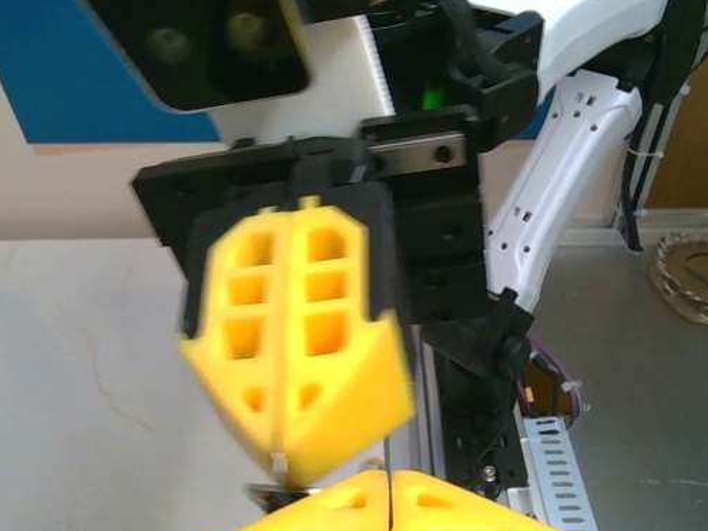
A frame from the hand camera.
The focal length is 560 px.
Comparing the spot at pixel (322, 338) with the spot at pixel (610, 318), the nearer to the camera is the spot at pixel (322, 338).
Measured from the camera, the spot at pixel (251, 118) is 171 mm away.
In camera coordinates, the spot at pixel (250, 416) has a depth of 116 mm.
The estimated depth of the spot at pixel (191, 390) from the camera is 574 mm.
